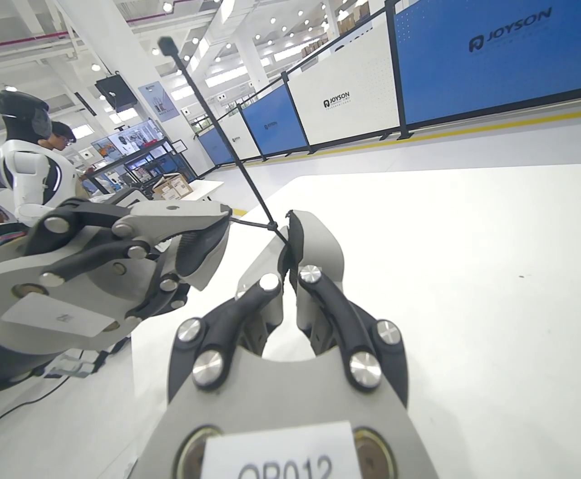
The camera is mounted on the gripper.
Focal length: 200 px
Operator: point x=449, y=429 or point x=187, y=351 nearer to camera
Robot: point x=187, y=351
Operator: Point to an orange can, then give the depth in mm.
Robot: not in view
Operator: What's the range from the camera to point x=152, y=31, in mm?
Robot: approx. 3431 millimeters
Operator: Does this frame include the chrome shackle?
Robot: no
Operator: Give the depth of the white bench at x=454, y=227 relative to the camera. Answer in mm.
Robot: approx. 276 millimeters
